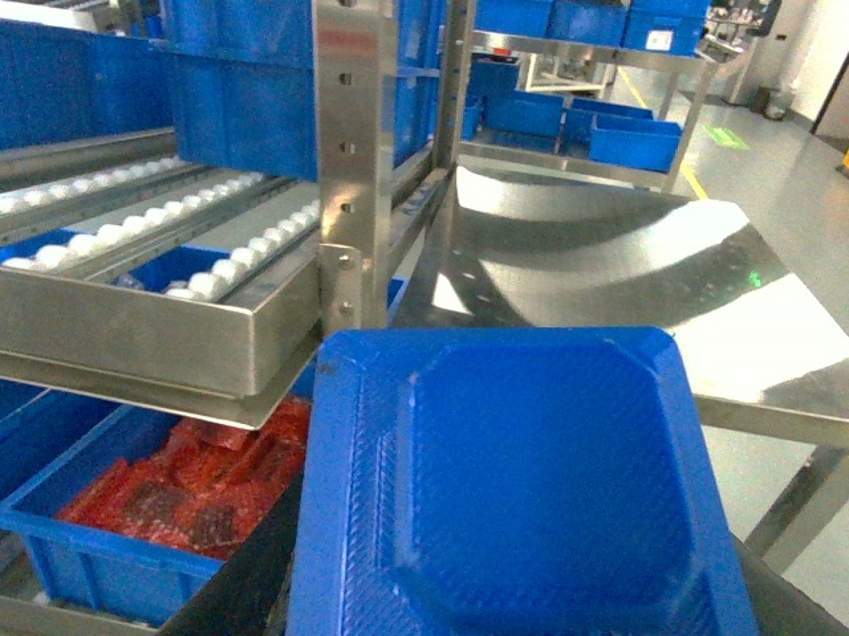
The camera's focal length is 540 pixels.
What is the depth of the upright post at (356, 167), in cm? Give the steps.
Physical size ≈ 5.9 cm
Opposite edges: (319, 168), (392, 167)
Apparent size = √((392 - 319)² + (168 - 167)²) = 73 px
Distance from the camera = focal length · physical size / apparent size = 540 · 5.9 / 73 = 43.6 cm
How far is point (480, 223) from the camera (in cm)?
85.0
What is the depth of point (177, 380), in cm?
38.1
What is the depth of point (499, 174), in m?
1.038
